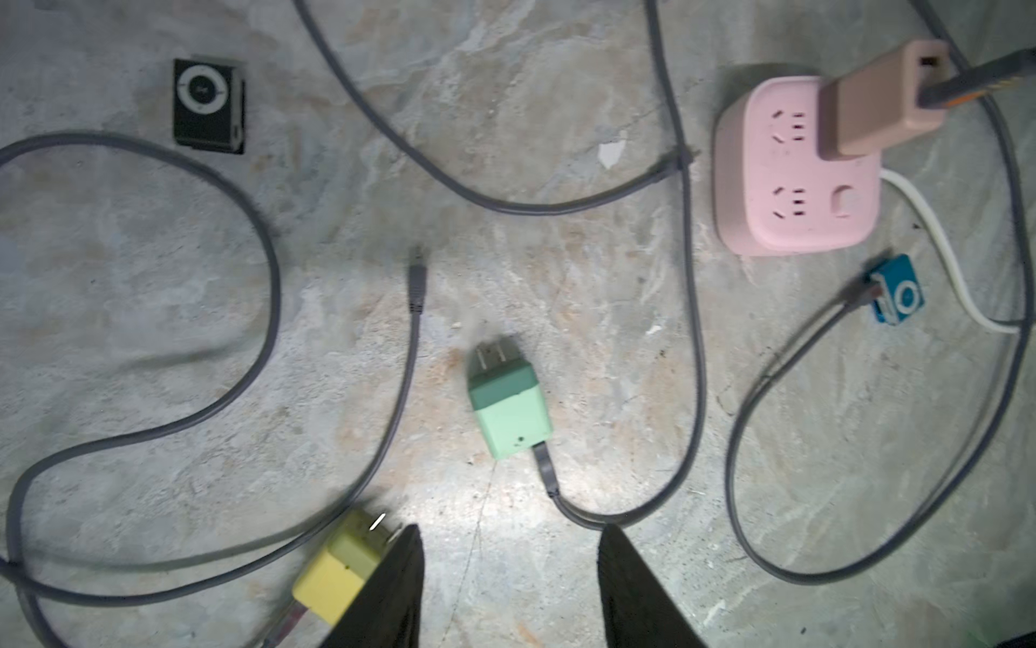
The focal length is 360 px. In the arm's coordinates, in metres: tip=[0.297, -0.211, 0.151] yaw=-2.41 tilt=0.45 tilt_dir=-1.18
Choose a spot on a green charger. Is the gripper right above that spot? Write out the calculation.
Green charger: pixel (510, 404)
Spot straight below the gripper: (479, 415)
Gap right in the image ≈ 0.017 m
Gap up in the image ≈ 0.004 m
Image right, in the arm's axes = (cos(yaw), sin(yaw)) = (cos(-2.41), sin(-2.41)) = (-0.744, -0.668)
Image up, in the arm's axes = (-sin(yaw), cos(yaw)) = (0.668, -0.744)
Move = gap right × image right + gap up × image up = 0.017 × (-0.744, -0.668) + 0.004 × (0.668, -0.744) = (-0.010, -0.014) m
Goal = tip + move = (0.297, -0.211) + (-0.010, -0.014) = (0.287, -0.225) m
Distance to move = √((-0.010)² + (-0.014)²) = 0.017 m
Lined up (within 0.02 m)? 0.017 < 0.02, so yes
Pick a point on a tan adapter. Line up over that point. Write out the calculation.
Tan adapter: pixel (880, 101)
Spot straight below the gripper: (479, 415)
Gap right in the image ≈ 0.205 m
Gap up in the image ≈ 0.156 m
Image right, in the arm's axes = (cos(yaw), sin(yaw)) = (cos(-2.41), sin(-2.41)) = (-0.744, -0.668)
Image up, in the arm's axes = (-sin(yaw), cos(yaw)) = (0.668, -0.744)
Move = gap right × image right + gap up × image up = 0.205 × (-0.744, -0.668) + 0.156 × (0.668, -0.744) = (-0.048, -0.253) m
Goal = tip + move = (0.297, -0.211) + (-0.048, -0.253) = (0.249, -0.464) m
Distance to move = √((-0.048)² + (-0.253)²) = 0.258 m
Lined up to begin with (within 0.02 m)? 0.258 ≥ 0.02, so no
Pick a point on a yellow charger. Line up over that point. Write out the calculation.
Yellow charger: pixel (336, 573)
Spot straight below the gripper: (479, 415)
Gap right in the image ≈ -0.081 m
Gap up in the image ≈ -0.081 m
Image right, in the arm's axes = (cos(yaw), sin(yaw)) = (cos(-2.41), sin(-2.41)) = (-0.744, -0.668)
Image up, in the arm's axes = (-sin(yaw), cos(yaw)) = (0.668, -0.744)
Move = gap right × image right + gap up × image up = -0.081 × (-0.744, -0.668) + (-0.081) × (0.668, -0.744) = (0.006, 0.114) m
Goal = tip + move = (0.297, -0.211) + (0.006, 0.114) = (0.303, -0.097) m
Distance to move = √(0.006² + 0.114²) = 0.114 m
Lined up to begin with (within 0.02 m)? 0.114 ≥ 0.02, so no
